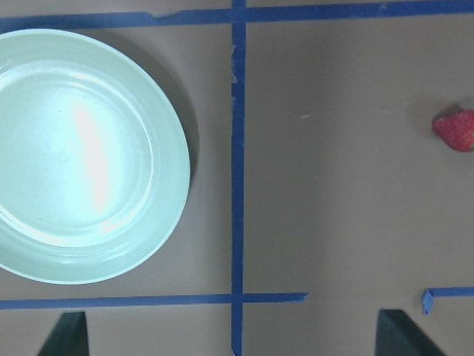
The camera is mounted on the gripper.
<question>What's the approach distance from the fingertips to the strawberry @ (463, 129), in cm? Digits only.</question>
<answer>20.0</answer>
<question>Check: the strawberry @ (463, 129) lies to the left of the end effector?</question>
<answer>No.</answer>
